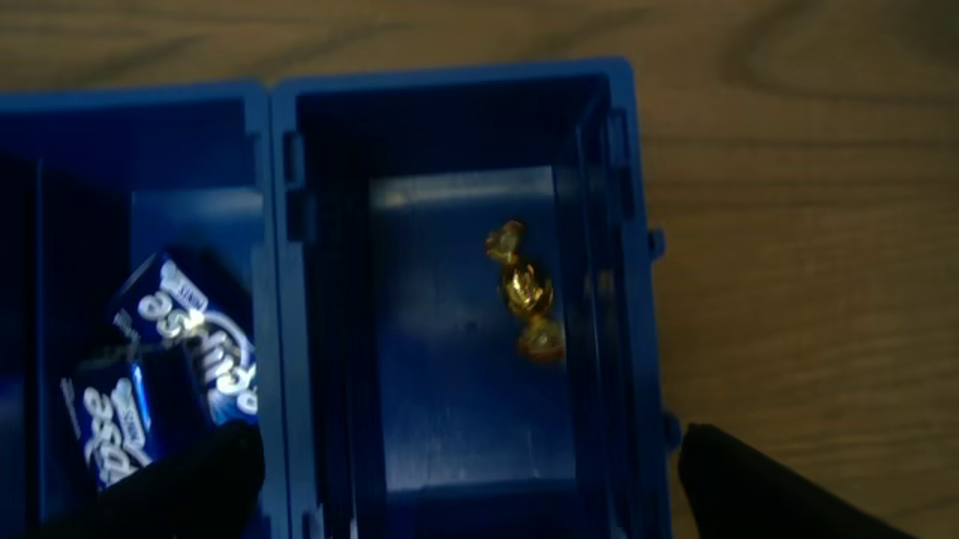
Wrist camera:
Q1. Does the blue tray at 345,180 appear on the left or right relative to the tool tip? Tell me briefly.
A1. Left for the blue tray at 345,180.

Q2. Where does the gold-wrapped candy at 525,282 sit, left or right, with respect to the gripper? Tell me briefly.
A2. Easy: right.

Q3. Going 20cm along the direction the fingers point: short of the blue tray at 345,180 still? Answer yes or no.
A3. No

